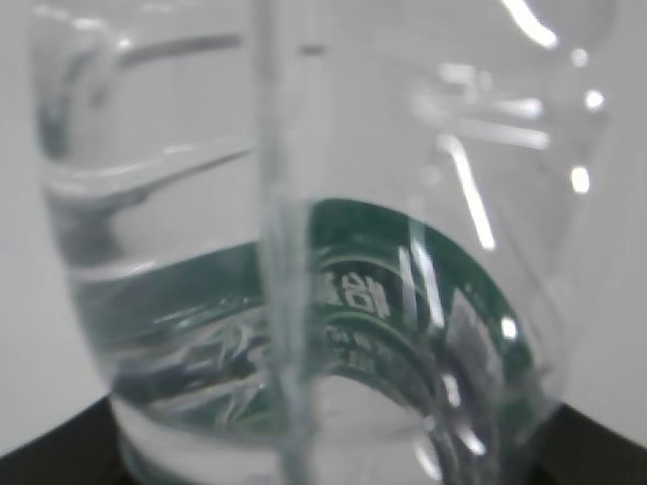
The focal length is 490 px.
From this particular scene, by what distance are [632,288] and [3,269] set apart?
1.186ft

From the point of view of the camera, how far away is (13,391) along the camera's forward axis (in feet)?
0.948

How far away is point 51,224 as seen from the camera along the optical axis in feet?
1.077

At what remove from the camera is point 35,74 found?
291mm

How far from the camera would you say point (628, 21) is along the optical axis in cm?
34.7

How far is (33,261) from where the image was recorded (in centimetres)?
31.4

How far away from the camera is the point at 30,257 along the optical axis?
1.021ft

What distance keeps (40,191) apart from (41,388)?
0.126 m

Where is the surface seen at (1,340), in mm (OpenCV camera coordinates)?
(-181, 65, 280)

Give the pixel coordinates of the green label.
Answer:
(384, 293)

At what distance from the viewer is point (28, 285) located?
308 millimetres

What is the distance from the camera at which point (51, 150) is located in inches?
11.53

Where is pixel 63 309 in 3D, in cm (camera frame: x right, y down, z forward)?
(-18.2, 5.9, 34.7)
